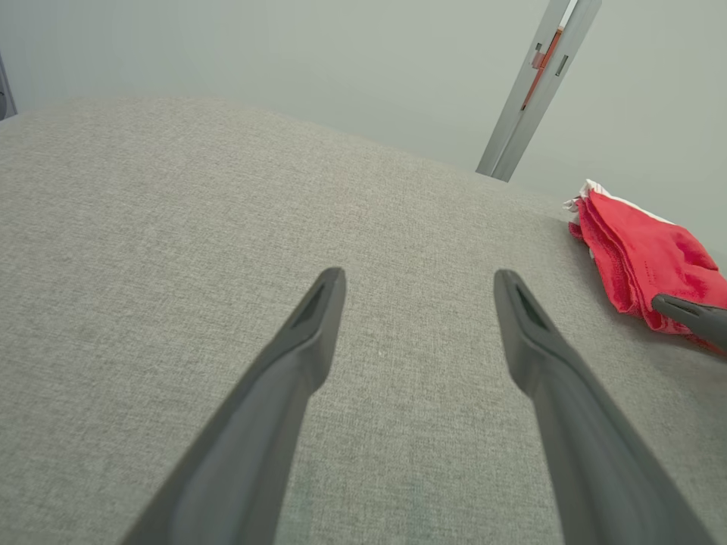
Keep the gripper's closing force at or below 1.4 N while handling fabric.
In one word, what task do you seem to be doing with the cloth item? Folding
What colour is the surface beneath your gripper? Grey
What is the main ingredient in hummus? Chickpeas
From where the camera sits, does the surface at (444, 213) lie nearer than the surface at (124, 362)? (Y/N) N
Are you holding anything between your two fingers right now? No, nothing
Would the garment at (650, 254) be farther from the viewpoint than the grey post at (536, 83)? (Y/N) N
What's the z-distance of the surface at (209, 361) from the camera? 0.186 m or so.
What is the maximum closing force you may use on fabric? The maximum closing force is 1.4 N.
